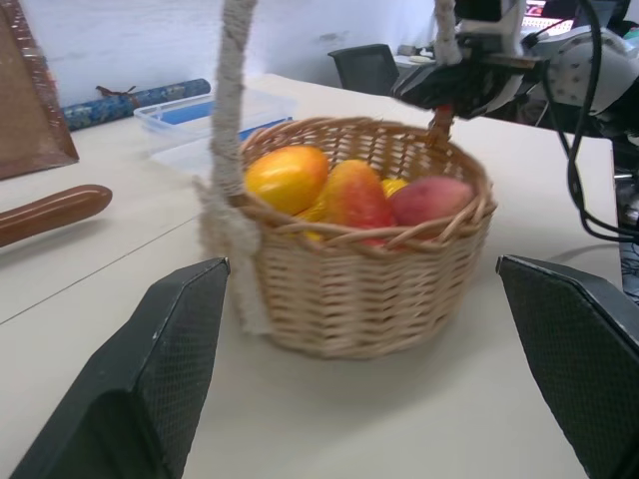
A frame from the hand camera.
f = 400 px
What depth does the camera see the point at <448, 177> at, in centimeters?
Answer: 30.3
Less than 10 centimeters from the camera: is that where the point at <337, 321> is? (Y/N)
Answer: N.
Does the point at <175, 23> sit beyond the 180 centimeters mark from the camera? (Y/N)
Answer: N.
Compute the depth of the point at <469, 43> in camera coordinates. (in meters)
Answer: 0.271
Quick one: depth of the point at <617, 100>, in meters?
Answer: 0.303
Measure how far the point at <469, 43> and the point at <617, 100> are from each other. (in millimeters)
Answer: 135
